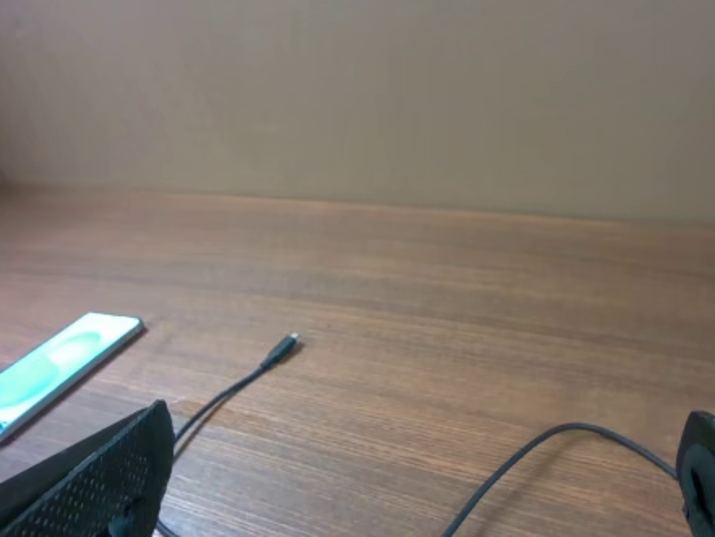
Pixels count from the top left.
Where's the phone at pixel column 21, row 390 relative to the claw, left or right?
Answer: left
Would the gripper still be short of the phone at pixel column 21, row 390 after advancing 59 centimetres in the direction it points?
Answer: No
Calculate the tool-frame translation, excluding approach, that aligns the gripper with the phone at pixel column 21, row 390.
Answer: Left by 31.0 centimetres, down by 19.5 centimetres
